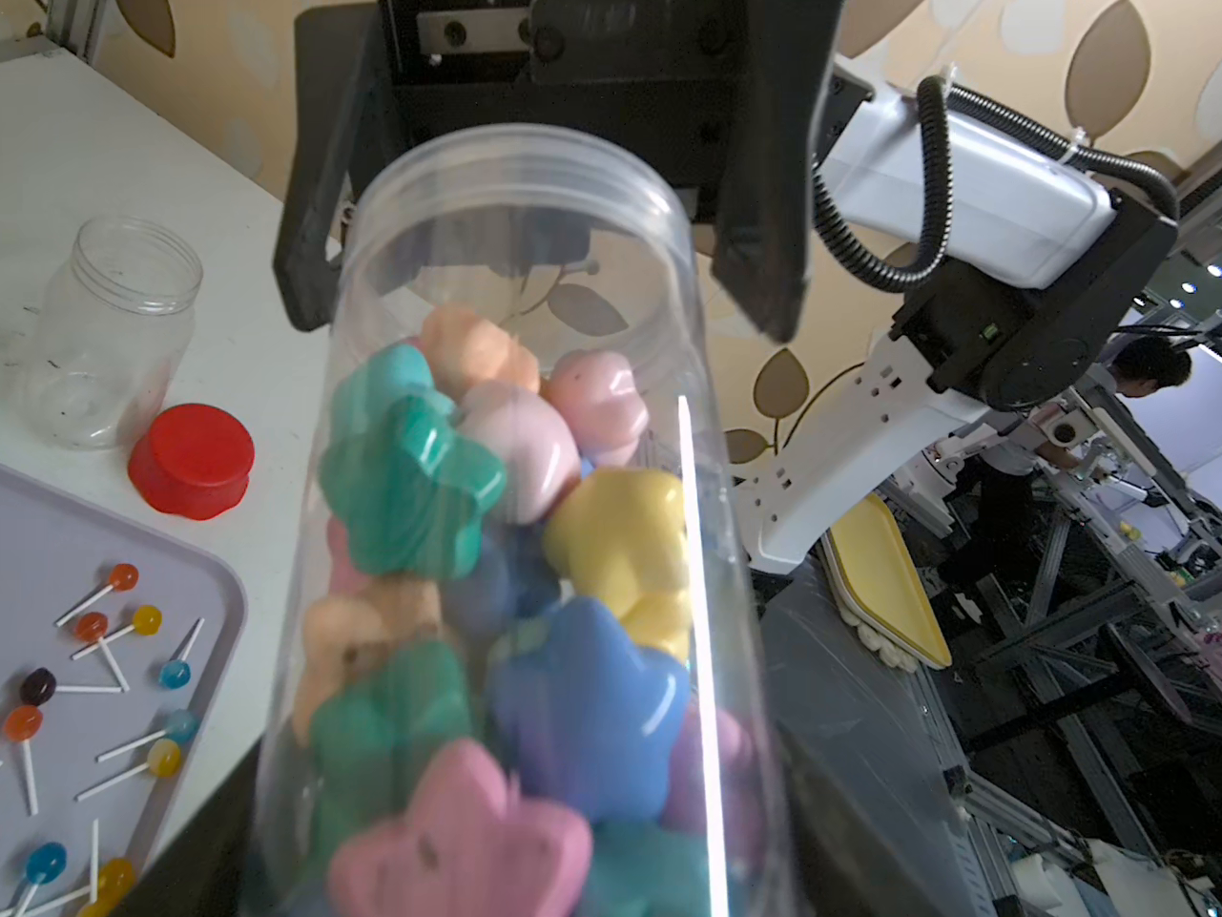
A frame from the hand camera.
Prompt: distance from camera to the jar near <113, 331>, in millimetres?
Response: about 348 mm

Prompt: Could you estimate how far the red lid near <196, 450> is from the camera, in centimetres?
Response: about 41.4 cm

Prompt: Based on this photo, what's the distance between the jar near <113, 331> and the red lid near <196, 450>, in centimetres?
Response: about 9.4 cm

